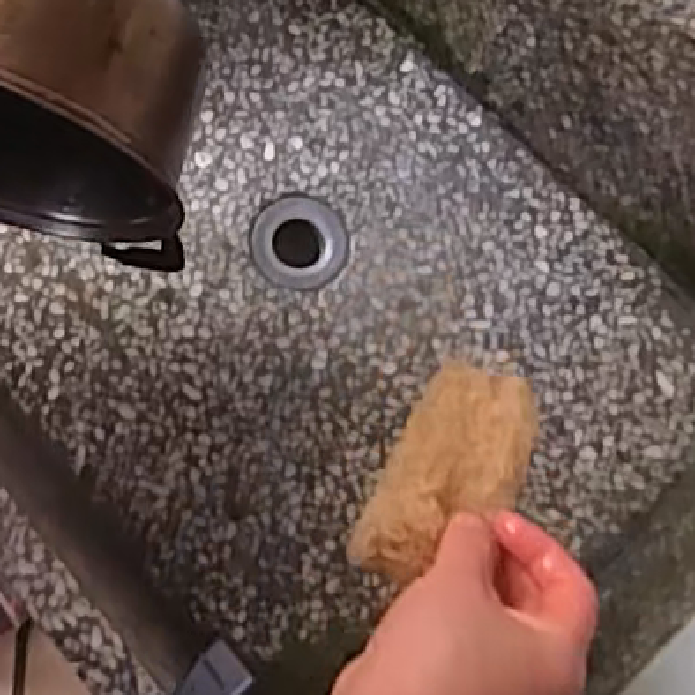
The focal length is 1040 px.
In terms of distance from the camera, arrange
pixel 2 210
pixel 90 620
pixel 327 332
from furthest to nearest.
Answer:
pixel 327 332 → pixel 2 210 → pixel 90 620

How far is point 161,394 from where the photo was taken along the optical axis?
728 millimetres

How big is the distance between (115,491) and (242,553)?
9.3 centimetres

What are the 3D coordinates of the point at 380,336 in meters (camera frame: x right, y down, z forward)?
(0.020, -0.011, 0.756)

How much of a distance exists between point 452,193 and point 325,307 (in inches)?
5.11

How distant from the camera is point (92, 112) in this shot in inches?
15.96

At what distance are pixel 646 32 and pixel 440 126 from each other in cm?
19.6

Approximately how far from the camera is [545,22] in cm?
68.1

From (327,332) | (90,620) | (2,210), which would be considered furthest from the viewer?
(327,332)

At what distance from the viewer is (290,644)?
27.83 inches

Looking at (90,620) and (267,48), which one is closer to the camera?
(90,620)

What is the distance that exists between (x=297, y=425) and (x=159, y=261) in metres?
0.200

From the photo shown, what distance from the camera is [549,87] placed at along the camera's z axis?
72.7 centimetres

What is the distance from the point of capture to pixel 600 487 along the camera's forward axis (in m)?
0.765

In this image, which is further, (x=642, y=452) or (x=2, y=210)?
(x=642, y=452)

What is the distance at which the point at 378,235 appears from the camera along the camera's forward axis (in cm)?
77.1

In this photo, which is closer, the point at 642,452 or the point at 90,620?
the point at 90,620

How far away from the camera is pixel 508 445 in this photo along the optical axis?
1.637 ft

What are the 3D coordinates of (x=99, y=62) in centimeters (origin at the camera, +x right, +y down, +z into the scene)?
(-10.2, -11.7, 40.9)

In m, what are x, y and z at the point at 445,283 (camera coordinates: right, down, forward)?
(0.067, -0.049, 0.773)

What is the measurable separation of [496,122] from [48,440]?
15.84 inches

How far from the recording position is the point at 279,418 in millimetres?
739

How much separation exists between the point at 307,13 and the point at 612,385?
0.350 meters
